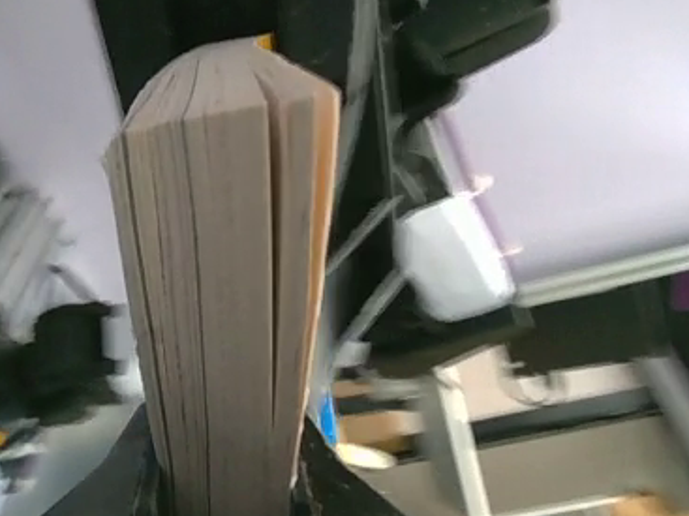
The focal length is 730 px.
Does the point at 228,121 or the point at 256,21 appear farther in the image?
the point at 256,21

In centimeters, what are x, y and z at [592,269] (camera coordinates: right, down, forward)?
(29.6, 1.5, 92.6)

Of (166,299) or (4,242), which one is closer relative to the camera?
(166,299)

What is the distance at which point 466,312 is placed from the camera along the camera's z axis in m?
0.529

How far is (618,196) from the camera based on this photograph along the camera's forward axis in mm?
882

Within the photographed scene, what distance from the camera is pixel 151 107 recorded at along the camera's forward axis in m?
0.086

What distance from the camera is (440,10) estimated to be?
27.2cm

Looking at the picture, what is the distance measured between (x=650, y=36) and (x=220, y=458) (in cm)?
79.2

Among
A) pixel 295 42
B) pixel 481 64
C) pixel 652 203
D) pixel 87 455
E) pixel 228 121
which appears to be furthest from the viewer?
pixel 652 203

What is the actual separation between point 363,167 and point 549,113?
667 mm

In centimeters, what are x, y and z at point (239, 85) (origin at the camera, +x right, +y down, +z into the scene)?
(-1.2, -2.0, 8.7)

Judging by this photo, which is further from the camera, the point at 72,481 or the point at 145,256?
the point at 72,481

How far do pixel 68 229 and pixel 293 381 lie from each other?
84.3cm

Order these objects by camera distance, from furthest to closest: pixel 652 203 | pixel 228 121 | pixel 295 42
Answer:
pixel 652 203 → pixel 295 42 → pixel 228 121

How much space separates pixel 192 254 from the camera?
83mm

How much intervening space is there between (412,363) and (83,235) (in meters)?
0.486

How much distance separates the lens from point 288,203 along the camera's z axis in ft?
0.269

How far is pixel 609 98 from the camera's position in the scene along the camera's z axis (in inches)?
31.91

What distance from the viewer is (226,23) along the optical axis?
0.207 meters

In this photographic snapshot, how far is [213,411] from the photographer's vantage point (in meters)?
0.090

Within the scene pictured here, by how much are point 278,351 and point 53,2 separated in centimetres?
73.3

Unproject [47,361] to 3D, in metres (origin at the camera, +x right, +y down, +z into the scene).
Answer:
(-0.227, 0.079, 0.535)
